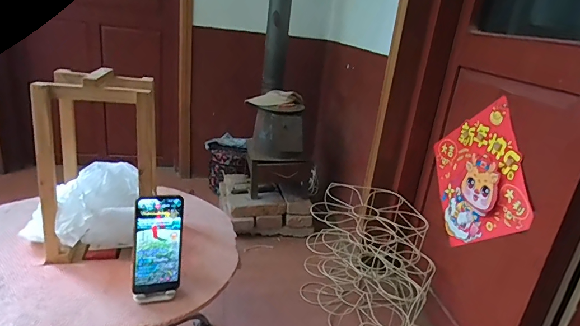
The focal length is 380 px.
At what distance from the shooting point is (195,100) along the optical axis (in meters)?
1.823

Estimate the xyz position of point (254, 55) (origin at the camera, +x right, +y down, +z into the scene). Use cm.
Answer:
(-15.1, -45.6, 161.3)

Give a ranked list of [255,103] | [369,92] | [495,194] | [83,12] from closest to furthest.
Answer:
1. [495,194]
2. [369,92]
3. [255,103]
4. [83,12]

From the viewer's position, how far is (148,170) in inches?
26.76

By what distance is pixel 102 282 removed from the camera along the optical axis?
659 mm

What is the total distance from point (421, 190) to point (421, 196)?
0.021 meters

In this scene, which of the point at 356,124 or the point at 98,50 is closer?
the point at 356,124

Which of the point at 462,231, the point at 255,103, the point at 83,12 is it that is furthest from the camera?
the point at 83,12

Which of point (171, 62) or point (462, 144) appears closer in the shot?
point (462, 144)

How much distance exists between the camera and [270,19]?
1514 mm

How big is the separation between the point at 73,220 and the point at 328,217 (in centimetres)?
78.0

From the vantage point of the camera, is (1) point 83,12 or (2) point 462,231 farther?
(1) point 83,12

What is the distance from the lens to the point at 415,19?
3.156 feet

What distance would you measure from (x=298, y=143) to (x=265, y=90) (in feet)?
1.206

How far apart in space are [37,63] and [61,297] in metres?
1.507

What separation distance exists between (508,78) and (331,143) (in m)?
0.855

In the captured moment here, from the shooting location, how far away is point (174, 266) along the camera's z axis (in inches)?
25.37

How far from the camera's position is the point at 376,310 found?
45.88 inches

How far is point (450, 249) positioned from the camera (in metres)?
1.131

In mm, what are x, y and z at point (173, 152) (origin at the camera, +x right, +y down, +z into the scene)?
(-606, -54, 1978)

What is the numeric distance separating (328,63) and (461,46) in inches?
30.93

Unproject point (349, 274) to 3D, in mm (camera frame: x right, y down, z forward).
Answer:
(189, 354, 1204)

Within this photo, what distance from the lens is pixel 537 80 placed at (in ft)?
2.641
